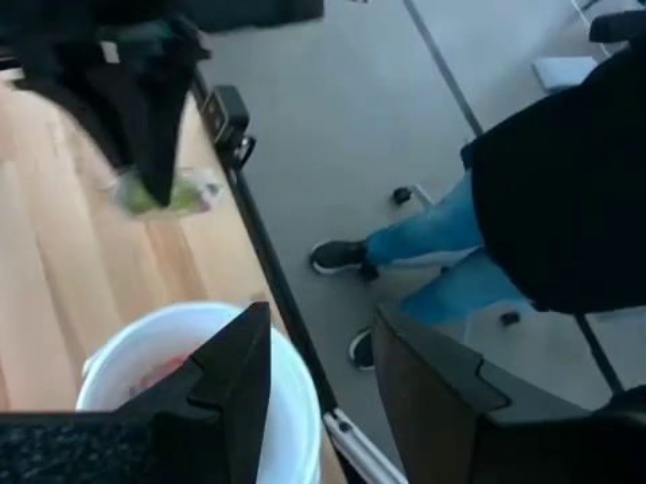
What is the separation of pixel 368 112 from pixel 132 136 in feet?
5.772

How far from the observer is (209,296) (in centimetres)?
39.7

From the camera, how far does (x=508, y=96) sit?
2391mm

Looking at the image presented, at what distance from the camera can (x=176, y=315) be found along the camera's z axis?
0.887 ft

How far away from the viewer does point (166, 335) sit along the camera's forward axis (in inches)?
11.16

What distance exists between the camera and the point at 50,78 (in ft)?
0.592

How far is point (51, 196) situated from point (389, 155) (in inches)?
61.69

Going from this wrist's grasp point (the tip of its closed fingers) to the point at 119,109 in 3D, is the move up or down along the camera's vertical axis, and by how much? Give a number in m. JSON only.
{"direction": "up", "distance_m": 0.082}

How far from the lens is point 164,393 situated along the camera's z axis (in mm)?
61

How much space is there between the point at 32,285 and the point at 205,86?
11.14 inches

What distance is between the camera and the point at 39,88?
0.184m

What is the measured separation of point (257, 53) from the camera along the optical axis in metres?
1.712

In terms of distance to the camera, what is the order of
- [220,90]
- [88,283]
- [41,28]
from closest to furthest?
[41,28]
[88,283]
[220,90]

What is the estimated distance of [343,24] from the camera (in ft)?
6.667

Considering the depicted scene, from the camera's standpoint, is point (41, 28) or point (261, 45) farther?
point (261, 45)

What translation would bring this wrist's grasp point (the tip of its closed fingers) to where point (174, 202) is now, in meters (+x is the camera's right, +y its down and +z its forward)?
(-0.082, -0.042, 0.122)

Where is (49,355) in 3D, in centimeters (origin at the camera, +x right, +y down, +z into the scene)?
(-21.4, 8.9, 31.9)

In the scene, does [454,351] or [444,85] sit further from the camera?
[444,85]

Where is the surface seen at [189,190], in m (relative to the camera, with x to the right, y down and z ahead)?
(-0.075, -0.029, 0.239)

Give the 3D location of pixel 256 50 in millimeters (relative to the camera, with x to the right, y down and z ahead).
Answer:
(-268, -760, 1713)

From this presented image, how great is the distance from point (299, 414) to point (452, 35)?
8.286ft

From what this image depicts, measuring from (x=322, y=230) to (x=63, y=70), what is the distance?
1334 millimetres

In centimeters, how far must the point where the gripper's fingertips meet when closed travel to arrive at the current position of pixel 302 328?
32.4

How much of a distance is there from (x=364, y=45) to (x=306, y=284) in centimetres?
125.8

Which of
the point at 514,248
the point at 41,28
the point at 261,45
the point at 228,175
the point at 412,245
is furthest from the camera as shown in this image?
the point at 261,45

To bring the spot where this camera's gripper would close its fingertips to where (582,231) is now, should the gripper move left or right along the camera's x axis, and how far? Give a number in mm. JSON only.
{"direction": "right", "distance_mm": 456}

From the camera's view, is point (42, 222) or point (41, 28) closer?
point (41, 28)
